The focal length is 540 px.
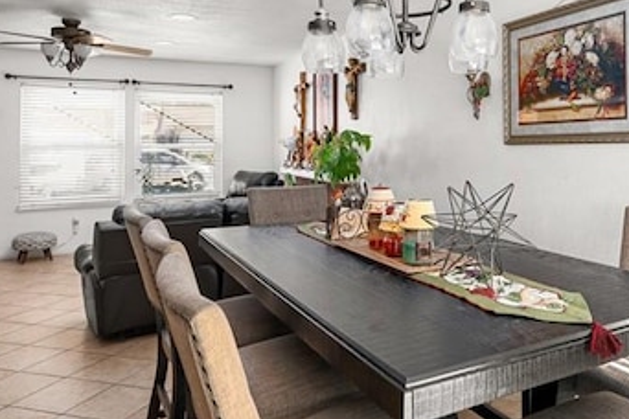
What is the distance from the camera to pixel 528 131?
9.47ft

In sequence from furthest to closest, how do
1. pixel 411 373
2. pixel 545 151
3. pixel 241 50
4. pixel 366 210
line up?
pixel 241 50, pixel 545 151, pixel 366 210, pixel 411 373

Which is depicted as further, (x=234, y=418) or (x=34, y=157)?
(x=34, y=157)

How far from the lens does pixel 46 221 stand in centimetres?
694

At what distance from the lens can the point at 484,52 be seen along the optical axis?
1.66 metres

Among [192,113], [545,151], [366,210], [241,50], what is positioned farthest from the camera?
[192,113]

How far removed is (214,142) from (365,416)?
643 cm

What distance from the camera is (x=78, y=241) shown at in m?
7.09

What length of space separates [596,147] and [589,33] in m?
0.57

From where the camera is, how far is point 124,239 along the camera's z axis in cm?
371

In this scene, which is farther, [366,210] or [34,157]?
[34,157]

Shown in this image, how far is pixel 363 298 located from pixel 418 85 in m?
2.85

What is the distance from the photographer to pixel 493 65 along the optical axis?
315cm

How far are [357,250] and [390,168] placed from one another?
2.57 m

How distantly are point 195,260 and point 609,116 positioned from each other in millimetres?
2805

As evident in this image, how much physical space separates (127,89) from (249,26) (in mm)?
2613

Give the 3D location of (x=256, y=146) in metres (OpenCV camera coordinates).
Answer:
(-0.74, -0.89, 7.67)

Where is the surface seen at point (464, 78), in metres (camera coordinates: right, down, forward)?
(0.99, -0.87, 3.42)

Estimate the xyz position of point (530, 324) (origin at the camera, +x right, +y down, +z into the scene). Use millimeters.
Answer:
(495, 263, 1203)

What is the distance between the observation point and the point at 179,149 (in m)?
7.35

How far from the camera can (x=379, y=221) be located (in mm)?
2108

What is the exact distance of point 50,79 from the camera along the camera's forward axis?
6.74 meters

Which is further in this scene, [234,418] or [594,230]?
[594,230]
